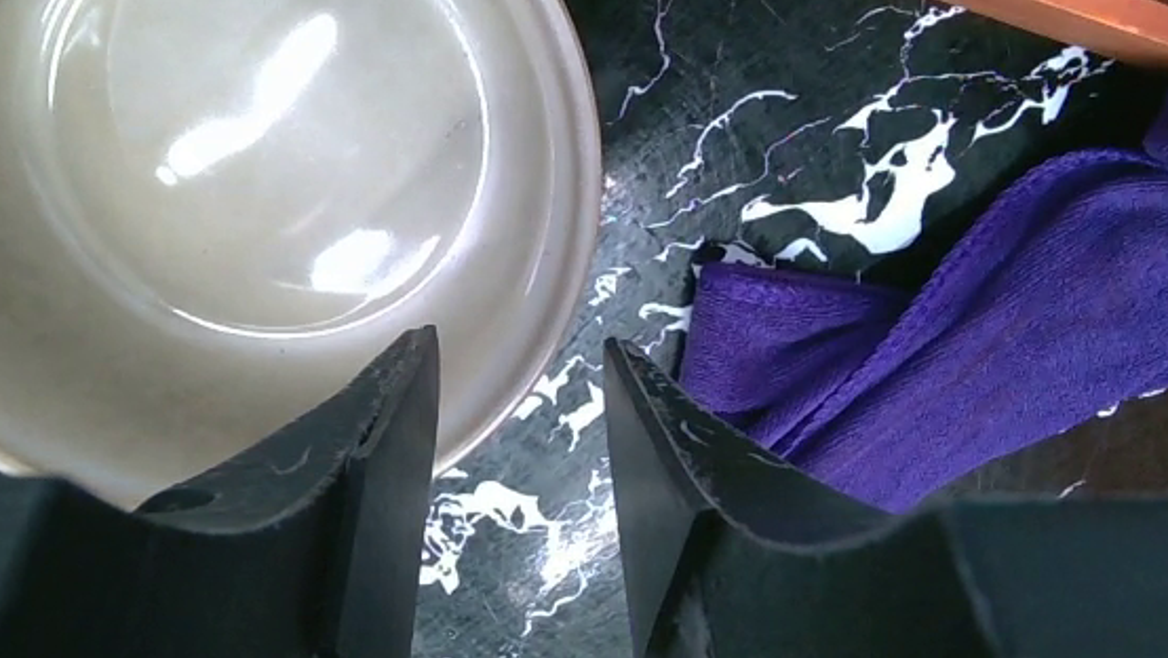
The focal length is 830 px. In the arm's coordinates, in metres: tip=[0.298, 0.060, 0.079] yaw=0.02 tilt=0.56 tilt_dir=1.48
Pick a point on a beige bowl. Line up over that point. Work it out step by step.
Beige bowl: at (226, 106)
Going straight down, the gripper lands at: (521, 323)
Gap right in the picture ≈ -0.067 m
Gap up in the picture ≈ 0.037 m
Picture right, in the arm's axes = (cos(yaw), sin(yaw)) = (cos(0.02), sin(0.02)) = (1.000, 0.020)
Picture up, in the arm's axes = (-sin(yaw), cos(yaw)) = (-0.020, 1.000)
Move = gap right × picture right + gap up × picture up = -0.067 × (1.000, 0.020) + 0.037 × (-0.020, 1.000) = (-0.068, 0.036) m
Goal = tip + move = (0.298, 0.060) + (-0.068, 0.036) = (0.230, 0.096) m
Length of the move = √((-0.068)² + 0.036²) = 0.077 m
Lined up to begin with (within 0.02 m)? 0.077 ≥ 0.02, so no
